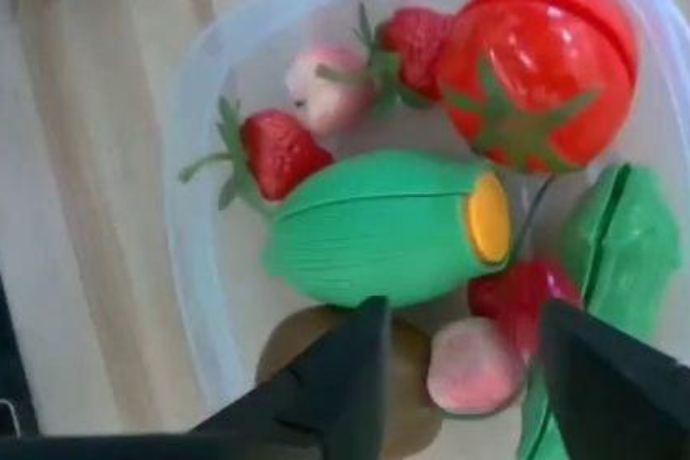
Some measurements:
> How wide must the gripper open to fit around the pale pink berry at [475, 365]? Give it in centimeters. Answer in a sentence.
The real width of the pale pink berry at [475, 365] is roughly 2.7 centimeters.
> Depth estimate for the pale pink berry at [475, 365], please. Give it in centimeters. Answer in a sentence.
In this image, the depth of the pale pink berry at [475, 365] is roughly 15.7 centimeters.
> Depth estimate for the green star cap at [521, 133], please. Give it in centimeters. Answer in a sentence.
The green star cap at [521, 133] has a depth from the camera of 14.0 centimeters.
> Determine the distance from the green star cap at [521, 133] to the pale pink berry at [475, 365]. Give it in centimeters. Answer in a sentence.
Going straight from the green star cap at [521, 133] to the pale pink berry at [475, 365] covers 6.8 centimeters.
